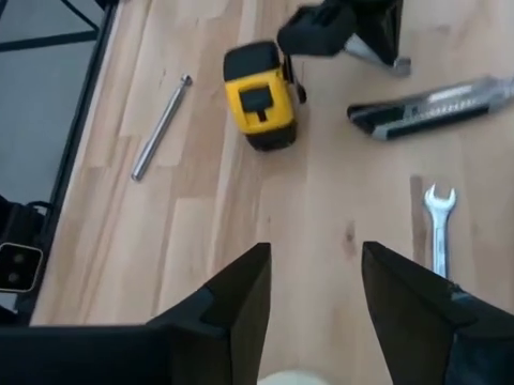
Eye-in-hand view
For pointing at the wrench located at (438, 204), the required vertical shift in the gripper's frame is down.
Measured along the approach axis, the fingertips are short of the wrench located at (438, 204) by 0.162 m.
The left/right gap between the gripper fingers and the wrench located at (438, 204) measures 0.113 m right.
